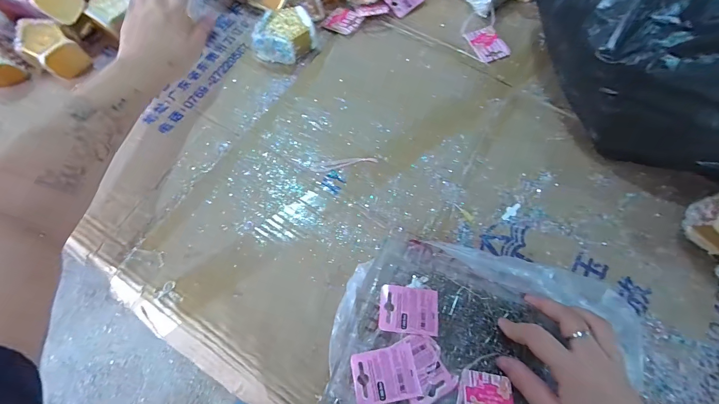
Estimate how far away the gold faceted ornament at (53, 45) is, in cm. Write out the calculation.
Edges: (16, 22), (84, 72)
Physical span ≈ 12.0 cm
Span in pixels = √((84 − 16)² + (72 − 22)²) = 84 px
Focal length ≈ 320 px
Depth = focal length × physical span ÷ span in pixels = 320 × 12.0 ÷ 84 = 45.7 cm
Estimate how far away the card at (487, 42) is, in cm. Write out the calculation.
Edges: (463, 35), (510, 54)
Physical span ≈ 7.6 cm
Span in pixels = √((510 − 463)² + (54 − 35)²) = 51 px
Depth = focal length × physical span ÷ span in pixels = 320 × 7.6 ÷ 51 = 47.7 cm
